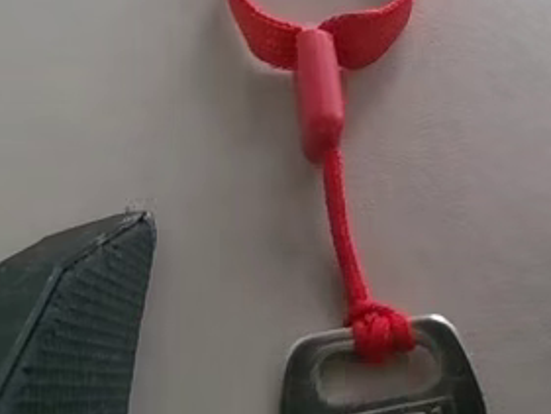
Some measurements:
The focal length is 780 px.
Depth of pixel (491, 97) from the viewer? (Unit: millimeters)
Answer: 114 millimeters
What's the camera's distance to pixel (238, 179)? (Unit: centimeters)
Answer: 11.3 centimeters
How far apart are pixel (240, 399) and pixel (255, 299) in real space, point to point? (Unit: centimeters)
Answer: 1.3 centimeters
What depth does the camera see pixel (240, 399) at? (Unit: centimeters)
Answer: 9.9 centimeters
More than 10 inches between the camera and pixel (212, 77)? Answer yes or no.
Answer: no
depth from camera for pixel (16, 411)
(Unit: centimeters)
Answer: 6.6 centimeters
